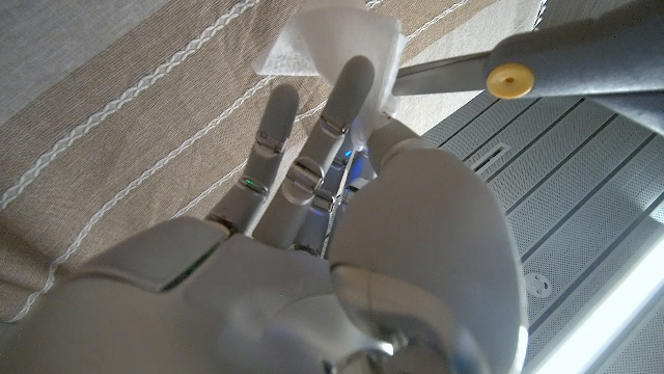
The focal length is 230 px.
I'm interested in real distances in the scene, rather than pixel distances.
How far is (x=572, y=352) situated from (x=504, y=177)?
82.5 centimetres

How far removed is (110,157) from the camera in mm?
395

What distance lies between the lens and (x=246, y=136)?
50.4 centimetres

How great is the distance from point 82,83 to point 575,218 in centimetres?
180.7

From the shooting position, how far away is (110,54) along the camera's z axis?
327 mm

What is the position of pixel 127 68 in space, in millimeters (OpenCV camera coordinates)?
(-311, -175, 343)

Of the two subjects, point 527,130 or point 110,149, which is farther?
point 527,130

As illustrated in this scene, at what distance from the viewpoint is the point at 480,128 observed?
161.4 cm

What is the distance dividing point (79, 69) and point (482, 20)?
0.90 metres

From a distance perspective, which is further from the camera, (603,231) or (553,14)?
(553,14)

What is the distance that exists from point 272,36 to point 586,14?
6.083ft

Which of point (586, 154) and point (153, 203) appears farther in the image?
point (586, 154)

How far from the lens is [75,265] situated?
0.46 meters

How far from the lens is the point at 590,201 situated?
3.947 feet

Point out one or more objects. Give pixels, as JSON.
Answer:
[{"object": "tissue", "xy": [337, 38]}, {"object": "scissors", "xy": [540, 68]}]

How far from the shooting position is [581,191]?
1238mm

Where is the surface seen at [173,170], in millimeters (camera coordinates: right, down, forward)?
(-328, -45, 466)

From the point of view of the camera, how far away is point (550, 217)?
1.20 metres
